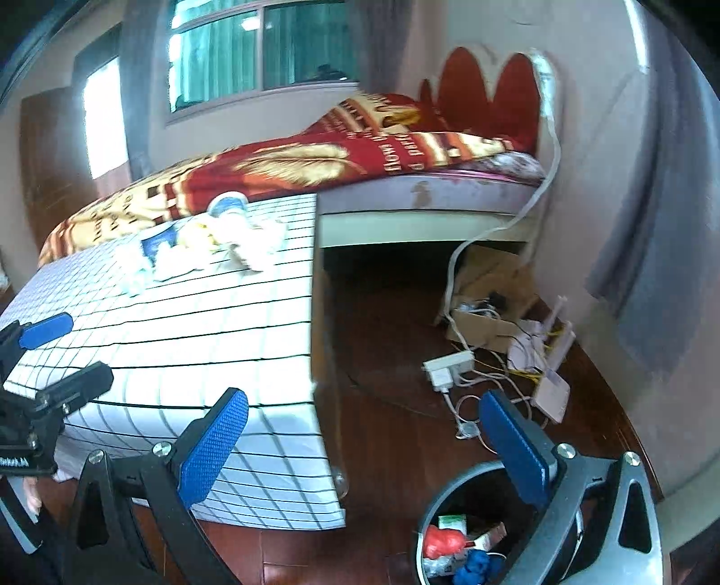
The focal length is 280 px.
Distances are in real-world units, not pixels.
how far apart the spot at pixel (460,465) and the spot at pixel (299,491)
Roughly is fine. roughly 41 centimetres
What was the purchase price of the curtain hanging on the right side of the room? The price of the curtain cannot be determined from the photo.
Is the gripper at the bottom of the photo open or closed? The gripper is open.
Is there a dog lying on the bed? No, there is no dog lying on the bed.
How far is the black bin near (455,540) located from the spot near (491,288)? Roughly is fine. roughly 81 centimetres
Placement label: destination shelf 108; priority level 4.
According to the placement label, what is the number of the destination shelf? Shelf 108.
